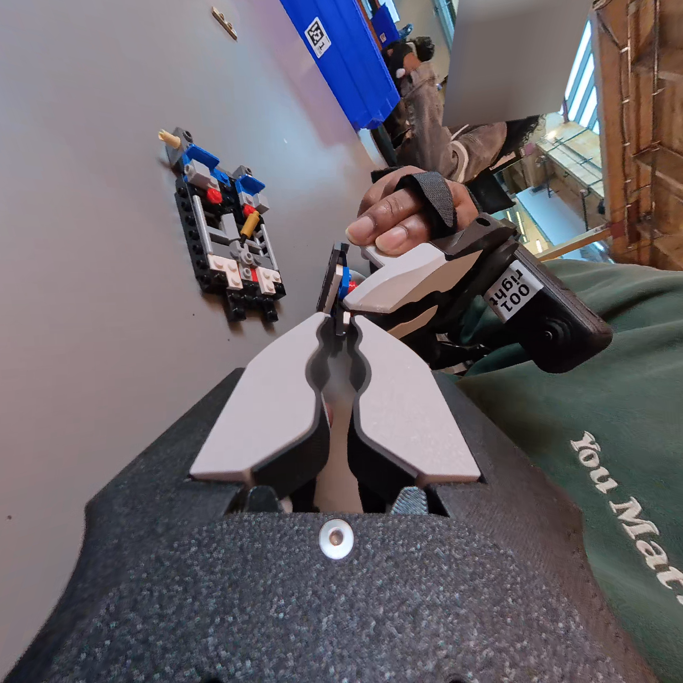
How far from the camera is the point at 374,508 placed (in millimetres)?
191

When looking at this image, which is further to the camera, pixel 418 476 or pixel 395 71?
pixel 395 71

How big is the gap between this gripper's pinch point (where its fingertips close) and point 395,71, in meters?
1.195

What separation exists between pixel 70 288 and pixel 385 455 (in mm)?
118

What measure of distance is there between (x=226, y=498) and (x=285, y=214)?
0.224m

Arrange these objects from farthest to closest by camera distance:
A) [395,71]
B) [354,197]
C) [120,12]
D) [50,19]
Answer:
[395,71] > [354,197] > [120,12] > [50,19]

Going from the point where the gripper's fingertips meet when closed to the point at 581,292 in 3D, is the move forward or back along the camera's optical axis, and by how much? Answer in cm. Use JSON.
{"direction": "forward", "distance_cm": 19.9}

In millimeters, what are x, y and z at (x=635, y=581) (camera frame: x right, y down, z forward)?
(167, 136, 163)

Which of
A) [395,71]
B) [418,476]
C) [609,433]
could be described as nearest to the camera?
[418,476]

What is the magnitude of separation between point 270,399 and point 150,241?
0.102 meters

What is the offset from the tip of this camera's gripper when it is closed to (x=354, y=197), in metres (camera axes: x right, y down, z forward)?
(0.020, -0.196, 0.264)

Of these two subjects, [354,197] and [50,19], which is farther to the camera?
[354,197]

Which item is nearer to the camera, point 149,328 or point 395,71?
point 149,328

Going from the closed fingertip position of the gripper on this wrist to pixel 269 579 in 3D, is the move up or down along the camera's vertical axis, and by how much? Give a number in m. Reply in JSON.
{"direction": "down", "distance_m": 0.046}

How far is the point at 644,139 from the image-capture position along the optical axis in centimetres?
394.7

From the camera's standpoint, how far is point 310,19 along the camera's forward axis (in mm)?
474

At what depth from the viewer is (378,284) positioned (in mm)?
135

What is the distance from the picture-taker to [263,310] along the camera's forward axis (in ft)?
0.558

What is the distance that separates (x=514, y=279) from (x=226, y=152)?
22.5 centimetres

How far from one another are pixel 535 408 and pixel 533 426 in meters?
0.018

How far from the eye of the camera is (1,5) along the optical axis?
0.112 metres

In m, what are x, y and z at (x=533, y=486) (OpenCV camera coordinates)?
(0.041, 0.031, 0.062)

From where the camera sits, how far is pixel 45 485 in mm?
79

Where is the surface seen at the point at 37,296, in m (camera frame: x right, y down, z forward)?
(-0.097, -0.014, 0.091)

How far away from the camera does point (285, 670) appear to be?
0.036 metres

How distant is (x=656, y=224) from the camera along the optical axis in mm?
4331

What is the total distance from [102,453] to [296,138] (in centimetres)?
33.7
